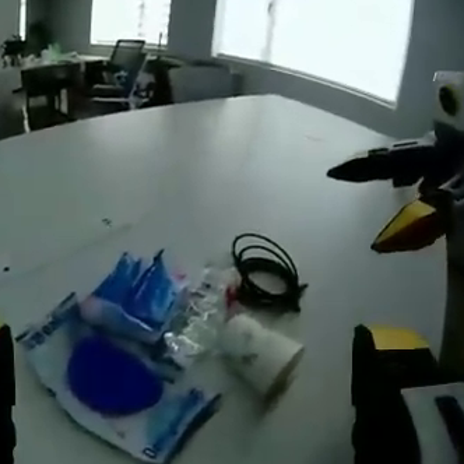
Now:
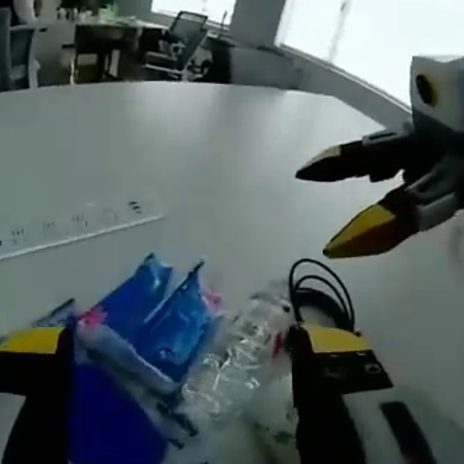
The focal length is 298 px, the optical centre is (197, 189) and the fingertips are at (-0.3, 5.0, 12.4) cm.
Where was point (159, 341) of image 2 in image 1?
[141, 308]
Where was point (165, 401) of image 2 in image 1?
[154, 350]
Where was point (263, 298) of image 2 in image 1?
[213, 266]
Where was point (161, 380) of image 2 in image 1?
[148, 333]
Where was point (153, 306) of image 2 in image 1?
[131, 285]
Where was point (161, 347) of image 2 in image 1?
[143, 312]
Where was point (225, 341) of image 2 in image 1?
[189, 299]
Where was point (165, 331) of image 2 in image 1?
[144, 301]
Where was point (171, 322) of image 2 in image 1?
[147, 294]
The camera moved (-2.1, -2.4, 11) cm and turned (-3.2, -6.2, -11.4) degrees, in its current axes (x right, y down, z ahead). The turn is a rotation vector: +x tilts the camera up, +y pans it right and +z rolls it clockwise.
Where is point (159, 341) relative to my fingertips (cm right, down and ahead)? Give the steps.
Match in image 1: (141, 308)
Lens distortion: too large to triangulate
Estimated depth ~ 23.2 cm
Right of the camera ~ -3.2 cm
Down from the camera ~ 13.1 cm
Offset = (right, down, depth) - fingertips = (-3.2, 13.1, 23.2) - (-0.3, 5.0, 12.4) = (-2.9, 8.1, 10.8) cm
Would the fingertips close on that exact spot? no
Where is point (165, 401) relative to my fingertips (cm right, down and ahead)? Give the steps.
Match in image 1: (154, 350)
Lens distortion: too large to triangulate
Estimated depth ~ 20.7 cm
Right of the camera ~ -2.7 cm
Down from the camera ~ 18.1 cm
Offset = (right, down, depth) - fingertips = (-2.7, 18.1, 20.7) - (-0.3, 5.0, 12.4) = (-2.4, 13.1, 8.3) cm
Would the fingertips close on that exact spot? no
